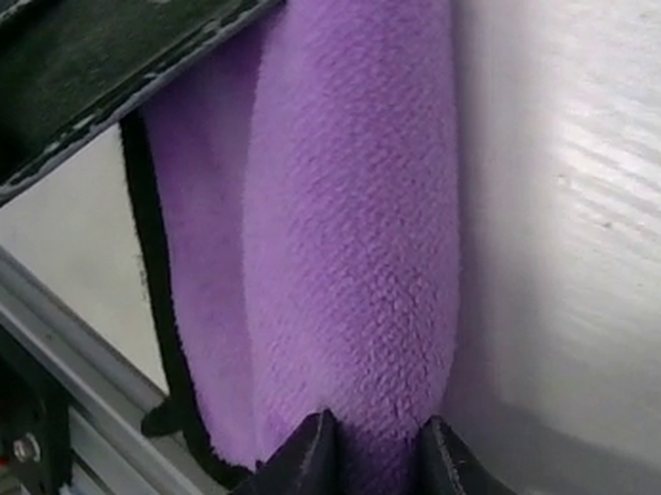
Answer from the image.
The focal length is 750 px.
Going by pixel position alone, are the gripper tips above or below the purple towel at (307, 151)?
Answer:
In the image, the gripper tips are below the purple towel at (307, 151).
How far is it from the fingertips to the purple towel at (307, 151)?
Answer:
The purple towel is 6 centimetres away.
